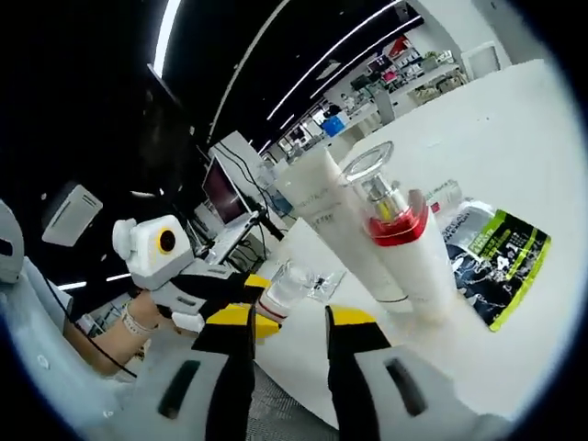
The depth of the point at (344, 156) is 261.4 cm.
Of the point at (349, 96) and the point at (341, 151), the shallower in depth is the point at (341, 151).
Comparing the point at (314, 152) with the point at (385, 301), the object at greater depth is the point at (385, 301).
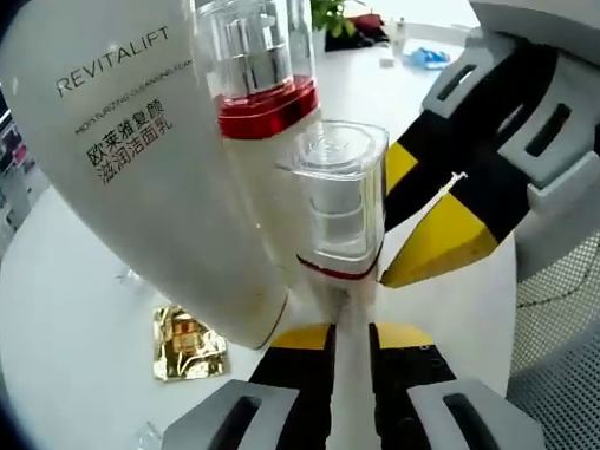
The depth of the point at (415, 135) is 9.7 cm.
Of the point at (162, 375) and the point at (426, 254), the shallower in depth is the point at (426, 254).
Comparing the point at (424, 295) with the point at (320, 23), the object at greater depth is the point at (320, 23).
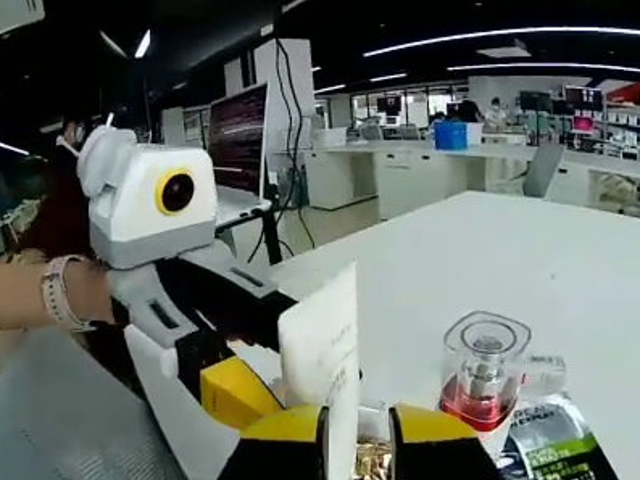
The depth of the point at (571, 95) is 343.0 cm.
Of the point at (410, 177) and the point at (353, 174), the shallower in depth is the point at (410, 177).
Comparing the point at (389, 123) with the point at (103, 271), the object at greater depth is the point at (389, 123).
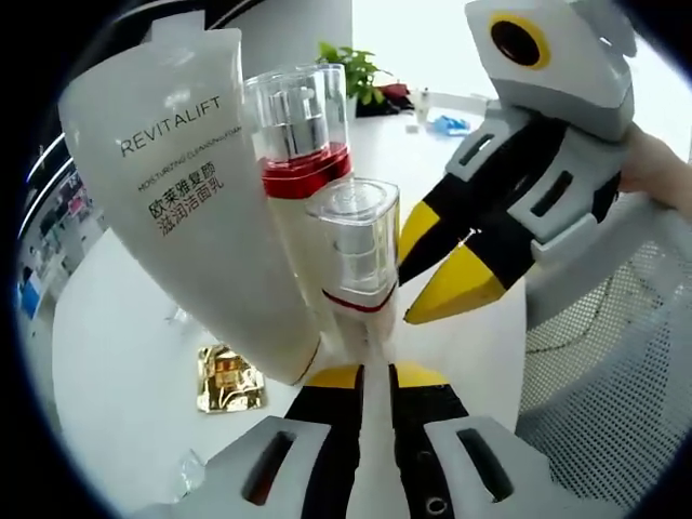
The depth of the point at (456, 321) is 17.1 cm.
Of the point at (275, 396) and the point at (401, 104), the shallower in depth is the point at (275, 396).
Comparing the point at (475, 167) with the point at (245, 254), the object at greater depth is the point at (475, 167).
